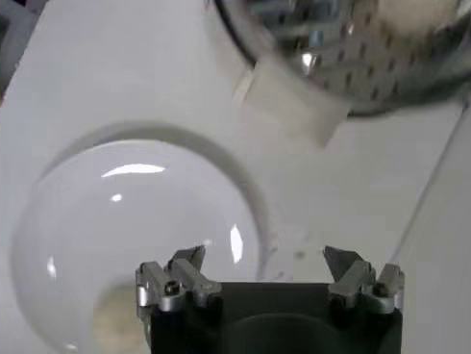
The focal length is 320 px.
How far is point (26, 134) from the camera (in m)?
0.393
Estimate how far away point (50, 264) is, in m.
0.407
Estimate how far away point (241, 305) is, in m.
0.149
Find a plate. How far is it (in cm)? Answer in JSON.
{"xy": [136, 200], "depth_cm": 42.2}
